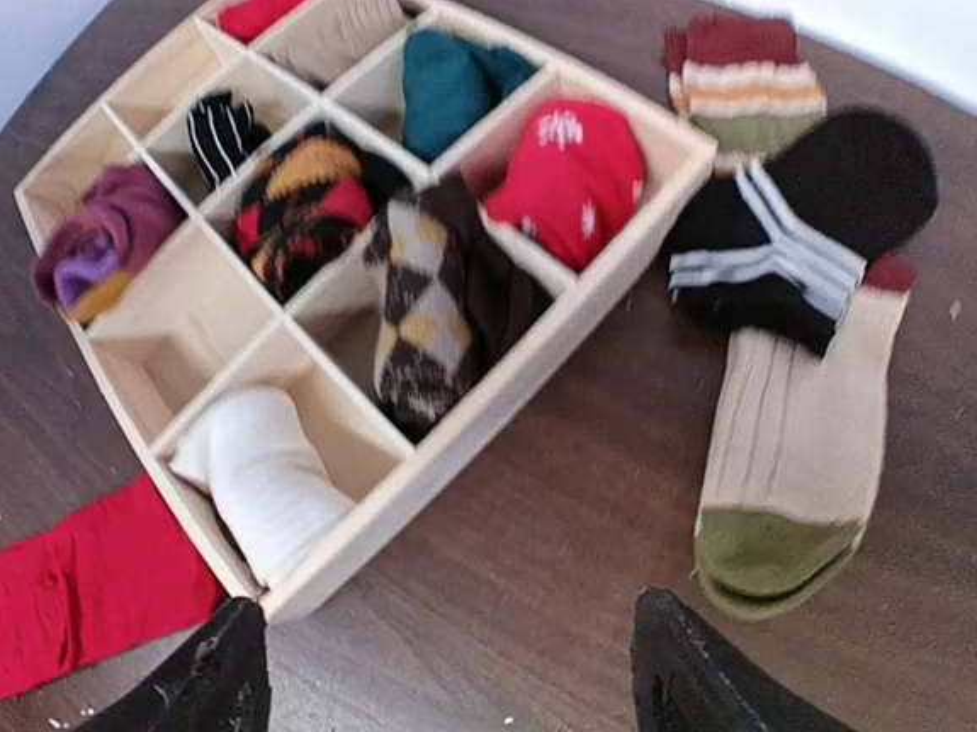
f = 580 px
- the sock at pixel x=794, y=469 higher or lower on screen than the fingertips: higher
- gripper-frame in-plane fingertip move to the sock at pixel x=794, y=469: 14.1 cm to the right; 4.7 cm down
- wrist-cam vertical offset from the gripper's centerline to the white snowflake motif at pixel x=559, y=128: 6.9 cm up
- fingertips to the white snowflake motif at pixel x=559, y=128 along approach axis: 19.4 cm
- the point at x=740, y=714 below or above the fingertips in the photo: below
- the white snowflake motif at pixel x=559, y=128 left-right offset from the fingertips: 5.1 cm to the right
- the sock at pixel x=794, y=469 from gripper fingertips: 17.6 cm
